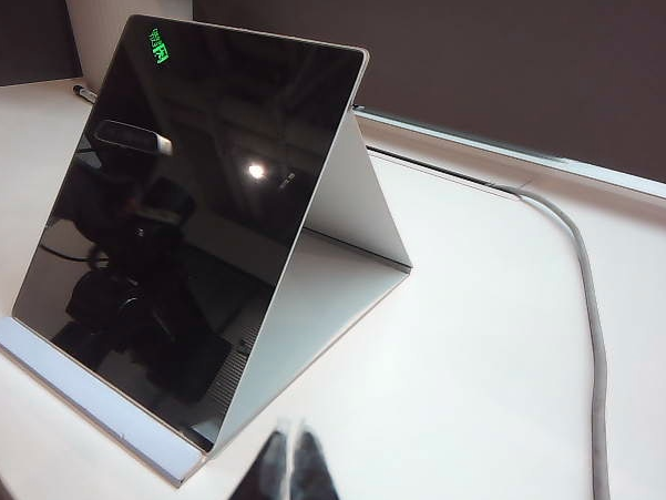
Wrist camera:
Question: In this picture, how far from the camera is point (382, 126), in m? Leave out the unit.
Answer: 0.847

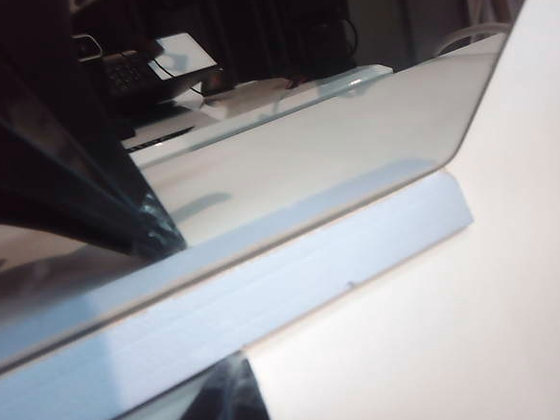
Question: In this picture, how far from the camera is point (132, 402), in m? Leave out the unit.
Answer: 0.102

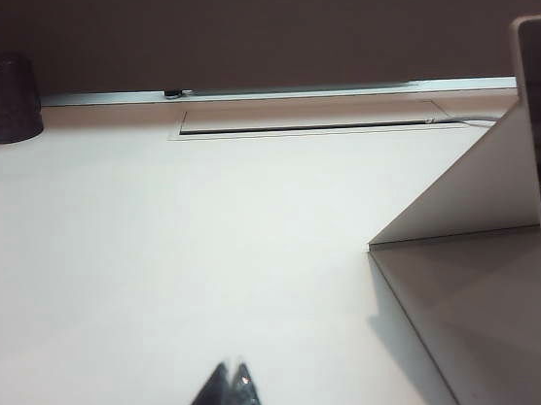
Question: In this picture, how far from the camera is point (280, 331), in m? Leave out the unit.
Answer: 0.290

